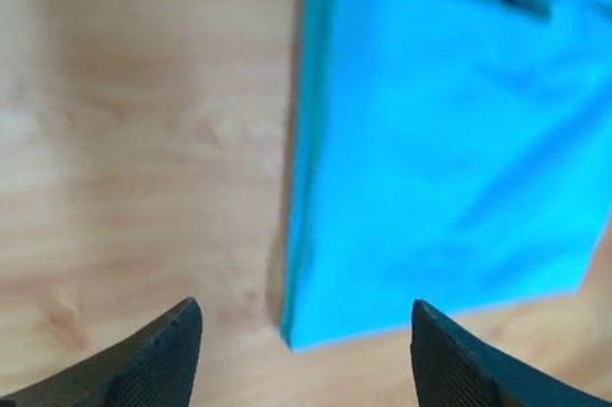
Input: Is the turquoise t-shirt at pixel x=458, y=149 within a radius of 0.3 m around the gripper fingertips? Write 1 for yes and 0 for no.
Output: 1
